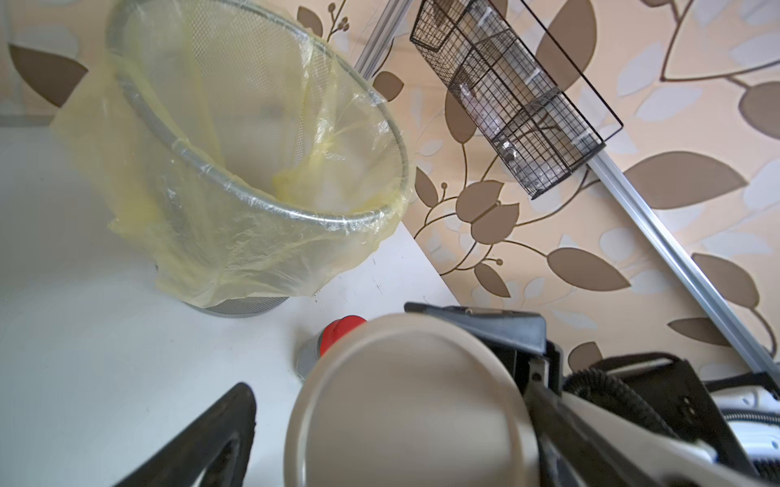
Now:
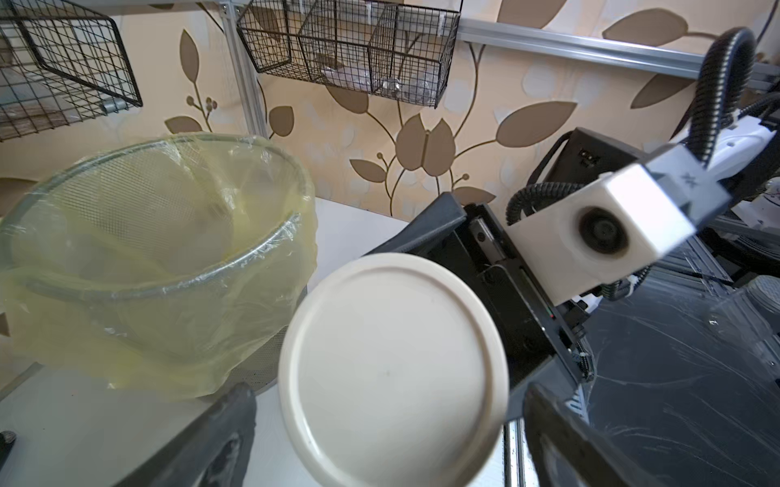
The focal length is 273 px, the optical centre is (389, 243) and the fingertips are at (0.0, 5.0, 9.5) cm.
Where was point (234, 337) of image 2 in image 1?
[259, 273]
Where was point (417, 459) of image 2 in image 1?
out of view
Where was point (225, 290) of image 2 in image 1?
[298, 238]
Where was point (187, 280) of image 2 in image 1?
[278, 206]
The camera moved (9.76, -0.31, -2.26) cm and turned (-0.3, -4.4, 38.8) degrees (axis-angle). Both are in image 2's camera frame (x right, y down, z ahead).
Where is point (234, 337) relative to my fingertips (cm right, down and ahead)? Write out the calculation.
In image 1: (259, 273)
Lens distortion: small
Corrected for the turn = (259, 273) rotated by (0.3, 4.4, -38.8) degrees = (328, 337)
Shift in x = 328 - 234 = 94 px
Pixels from centre = 328 - 389 = -61 px
Depth = (focal length · move right - pixels from centre · move ahead) / shift = (273 · 9.76 - (-61) · (-2.26)) / 94 = (2664.48 - 137.86) / 94 = 2526.62 / 94 = 26.9 cm
Right of the camera ≈ -15.3 cm
Down from the camera ≈ 8.7 cm
From the fingertips = (right, down, depth) - fingertips = (-15.3, 8.7, 26.9) - (0.0, 5.0, 9.5) = (-15.3, 3.7, 17.4) cm
If I closed now, would that point be between the fingertips? no
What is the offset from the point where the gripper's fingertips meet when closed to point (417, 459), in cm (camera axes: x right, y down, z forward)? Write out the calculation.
In image 1: out of view, so can't triangulate
Depth ≈ 9.1 cm
Right of the camera ≈ 0.9 cm
Down from the camera ≈ 6.8 cm
From the fingertips = (right, down, depth) - fingertips = (0.9, 6.8, 9.1) - (0.0, 5.0, 9.5) = (0.9, 1.8, -0.4) cm
If I closed now, would that point be between the fingertips? maybe
